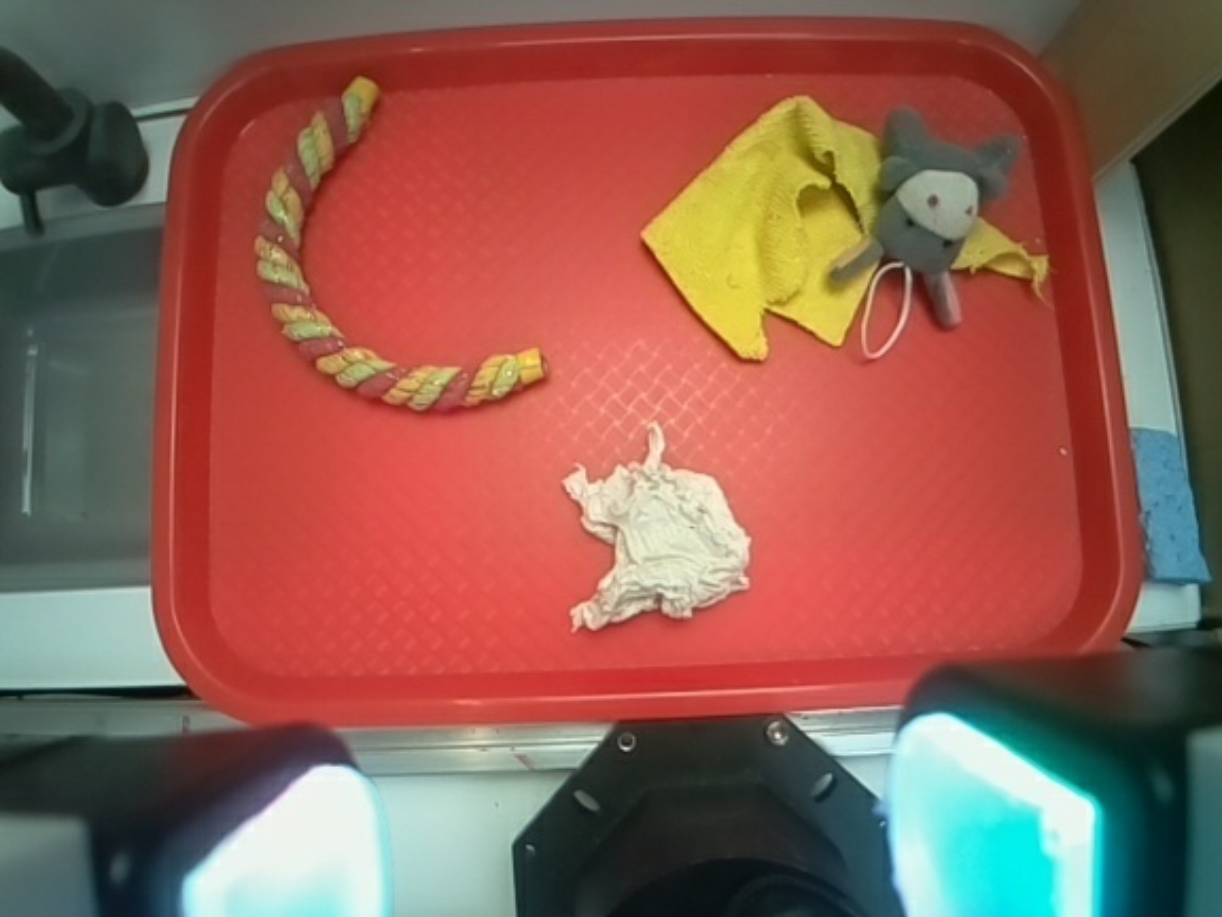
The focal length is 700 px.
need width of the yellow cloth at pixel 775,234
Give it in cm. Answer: Probably around 10.5 centimeters.
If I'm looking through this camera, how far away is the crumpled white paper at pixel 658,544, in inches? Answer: 10.9 inches from the camera.
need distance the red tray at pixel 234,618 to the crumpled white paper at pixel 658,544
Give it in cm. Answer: I'd say 18.4 centimeters.
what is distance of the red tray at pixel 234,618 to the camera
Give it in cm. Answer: 29.1 centimeters from the camera.
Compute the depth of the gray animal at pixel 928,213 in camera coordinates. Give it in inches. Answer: 10.7 inches from the camera.
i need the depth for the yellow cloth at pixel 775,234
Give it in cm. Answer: 29.1 centimeters or so.
